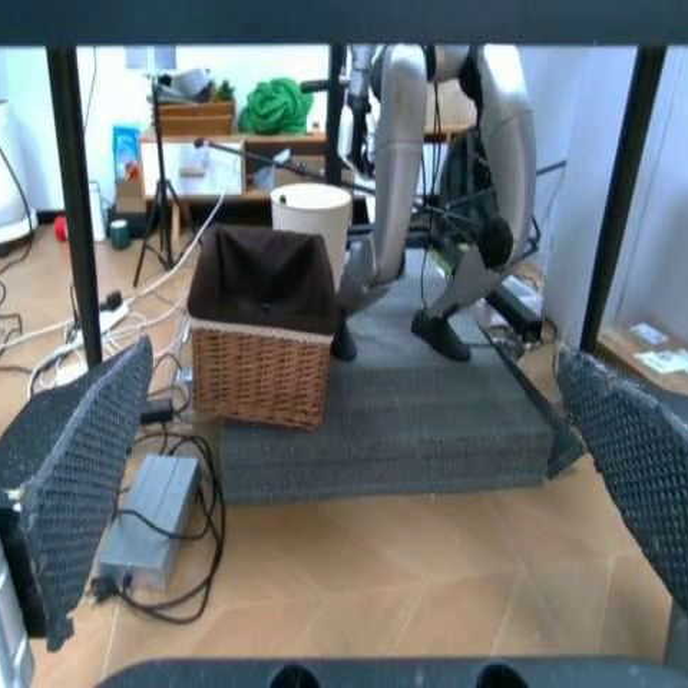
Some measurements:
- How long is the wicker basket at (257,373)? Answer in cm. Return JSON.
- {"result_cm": 28.9}
